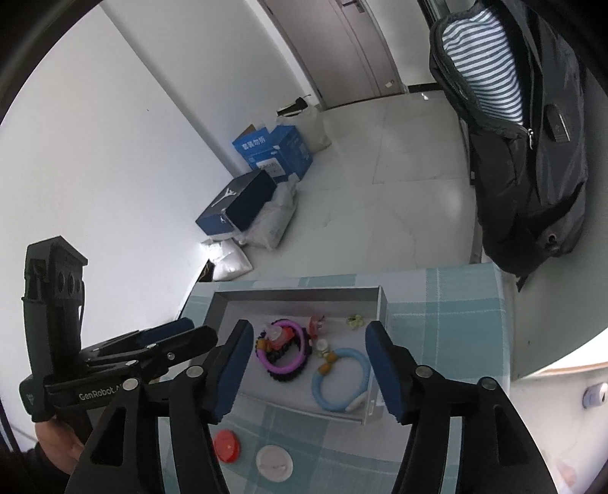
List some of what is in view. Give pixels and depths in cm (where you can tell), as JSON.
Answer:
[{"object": "shallow grey tray", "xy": [300, 293], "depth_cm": 20.3}, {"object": "purple ring bracelet", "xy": [287, 351]}, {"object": "red badge", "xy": [226, 445], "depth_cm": 18.9}, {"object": "white badge", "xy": [274, 463], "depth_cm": 16.6}, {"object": "light blue ring", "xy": [339, 380]}]

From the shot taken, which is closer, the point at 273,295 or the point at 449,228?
the point at 273,295

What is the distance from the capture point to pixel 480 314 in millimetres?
167

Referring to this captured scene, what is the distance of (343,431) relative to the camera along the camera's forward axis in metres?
0.166

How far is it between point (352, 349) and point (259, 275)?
82.0 centimetres

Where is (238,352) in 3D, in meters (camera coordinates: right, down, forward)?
(-0.031, 0.038, 0.092)

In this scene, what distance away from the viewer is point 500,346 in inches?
5.56

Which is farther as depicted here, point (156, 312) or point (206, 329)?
point (156, 312)

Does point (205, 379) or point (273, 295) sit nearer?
point (205, 379)

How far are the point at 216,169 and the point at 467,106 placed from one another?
4.086 ft

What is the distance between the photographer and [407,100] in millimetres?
1460

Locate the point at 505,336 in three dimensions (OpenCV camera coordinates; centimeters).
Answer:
(16.8, 6.3, 14.3)

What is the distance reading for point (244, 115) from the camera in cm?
127.0

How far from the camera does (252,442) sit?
7.46 inches

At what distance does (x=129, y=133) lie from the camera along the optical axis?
0.679m

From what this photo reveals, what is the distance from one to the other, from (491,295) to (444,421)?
0.177 meters

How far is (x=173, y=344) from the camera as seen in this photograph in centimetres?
12.5

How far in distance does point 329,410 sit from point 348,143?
1507 mm
